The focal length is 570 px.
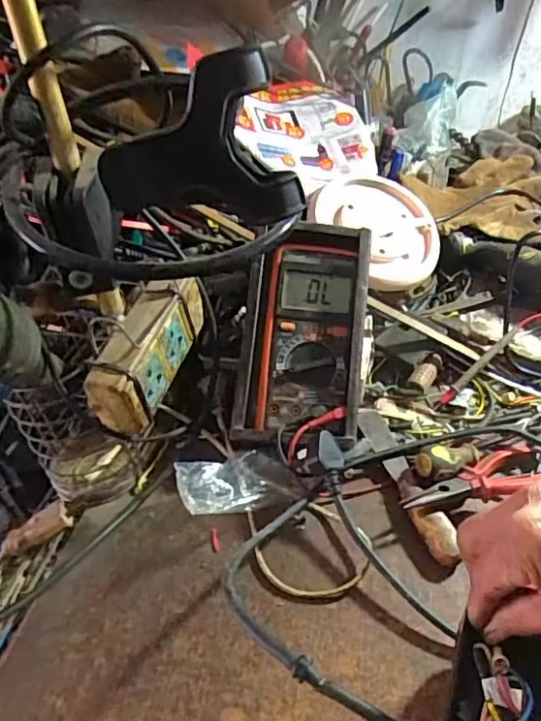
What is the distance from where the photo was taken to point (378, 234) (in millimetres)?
613

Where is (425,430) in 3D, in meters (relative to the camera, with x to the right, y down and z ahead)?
(0.147, 0.067, 0.523)

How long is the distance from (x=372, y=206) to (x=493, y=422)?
0.886 feet

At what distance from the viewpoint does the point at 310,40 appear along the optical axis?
72.9 cm

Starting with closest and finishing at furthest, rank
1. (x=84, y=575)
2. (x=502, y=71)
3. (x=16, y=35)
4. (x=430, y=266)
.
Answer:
(x=16, y=35) < (x=84, y=575) < (x=430, y=266) < (x=502, y=71)

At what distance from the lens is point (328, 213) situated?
2.074ft

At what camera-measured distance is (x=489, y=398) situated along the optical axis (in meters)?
0.555

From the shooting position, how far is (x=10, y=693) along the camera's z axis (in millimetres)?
380

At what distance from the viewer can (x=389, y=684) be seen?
366 millimetres

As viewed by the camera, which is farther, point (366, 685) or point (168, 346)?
point (168, 346)

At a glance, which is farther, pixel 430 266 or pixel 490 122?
pixel 490 122

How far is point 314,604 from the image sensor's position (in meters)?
0.412

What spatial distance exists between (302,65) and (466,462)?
1.812ft

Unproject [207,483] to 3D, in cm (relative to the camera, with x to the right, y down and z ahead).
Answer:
(-4.5, 9.6, 45.9)

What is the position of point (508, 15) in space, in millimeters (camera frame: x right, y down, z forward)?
(352, -507, 811)

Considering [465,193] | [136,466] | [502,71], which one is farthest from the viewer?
[502,71]

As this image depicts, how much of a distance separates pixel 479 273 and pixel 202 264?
457mm

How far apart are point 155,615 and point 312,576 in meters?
0.112

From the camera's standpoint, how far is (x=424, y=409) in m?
0.546

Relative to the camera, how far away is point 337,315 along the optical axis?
0.504 meters

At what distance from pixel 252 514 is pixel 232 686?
12.2cm

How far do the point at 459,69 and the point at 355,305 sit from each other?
61.2 cm

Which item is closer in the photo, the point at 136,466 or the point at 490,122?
the point at 136,466
